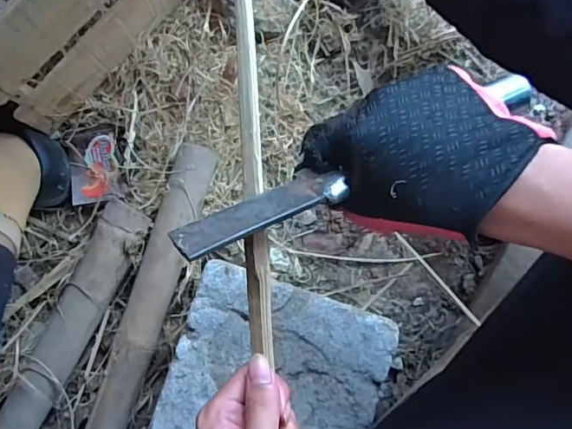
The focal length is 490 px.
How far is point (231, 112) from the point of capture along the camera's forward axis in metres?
0.562

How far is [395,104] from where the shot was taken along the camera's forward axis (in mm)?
297

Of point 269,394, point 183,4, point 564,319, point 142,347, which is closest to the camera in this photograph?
point 269,394

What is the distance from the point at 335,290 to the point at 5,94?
407mm

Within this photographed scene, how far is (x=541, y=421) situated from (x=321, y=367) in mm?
170

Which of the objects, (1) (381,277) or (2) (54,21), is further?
(1) (381,277)

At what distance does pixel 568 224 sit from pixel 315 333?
0.818 feet

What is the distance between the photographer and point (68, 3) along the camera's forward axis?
40.9cm

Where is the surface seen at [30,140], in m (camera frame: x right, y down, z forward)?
(-0.286, -0.083, 0.512)

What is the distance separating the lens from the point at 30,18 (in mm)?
382

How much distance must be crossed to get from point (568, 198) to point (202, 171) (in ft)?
1.182

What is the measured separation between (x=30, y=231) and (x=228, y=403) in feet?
1.325

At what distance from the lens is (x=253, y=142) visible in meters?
0.327

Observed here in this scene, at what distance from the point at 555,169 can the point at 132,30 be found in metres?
0.439

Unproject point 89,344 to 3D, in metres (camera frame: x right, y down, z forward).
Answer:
(-0.235, 0.156, 0.553)

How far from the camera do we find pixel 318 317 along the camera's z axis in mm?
472

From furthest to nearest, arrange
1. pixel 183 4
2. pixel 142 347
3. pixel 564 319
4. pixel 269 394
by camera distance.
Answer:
pixel 183 4 → pixel 142 347 → pixel 564 319 → pixel 269 394

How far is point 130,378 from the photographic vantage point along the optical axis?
522mm

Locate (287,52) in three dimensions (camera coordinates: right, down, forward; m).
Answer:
(-0.002, -0.183, 0.570)

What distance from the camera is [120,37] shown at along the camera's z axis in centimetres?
53.0

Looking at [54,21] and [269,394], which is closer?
[269,394]

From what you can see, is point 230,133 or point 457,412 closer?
point 457,412

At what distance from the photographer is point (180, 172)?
0.533m
